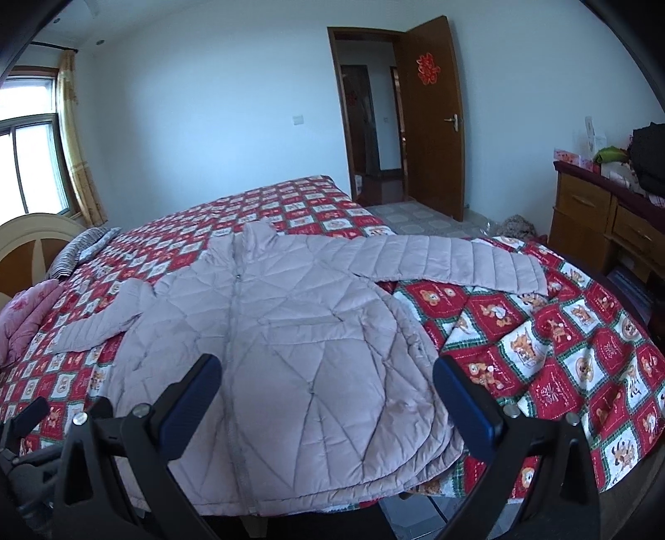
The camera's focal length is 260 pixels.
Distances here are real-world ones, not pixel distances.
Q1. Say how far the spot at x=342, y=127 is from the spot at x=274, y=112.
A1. 0.59 m.

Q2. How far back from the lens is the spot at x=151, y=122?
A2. 1.44 m.

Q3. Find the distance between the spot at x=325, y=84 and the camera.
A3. 1.64 m.

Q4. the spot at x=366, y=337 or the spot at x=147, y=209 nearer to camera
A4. The spot at x=366, y=337.

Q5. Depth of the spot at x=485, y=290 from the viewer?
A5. 0.33 m.

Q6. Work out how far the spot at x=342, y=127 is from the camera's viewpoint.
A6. 1.87 m.

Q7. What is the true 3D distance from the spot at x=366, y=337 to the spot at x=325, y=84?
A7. 2.18 m.

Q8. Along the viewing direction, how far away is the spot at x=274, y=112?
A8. 1.70 m.

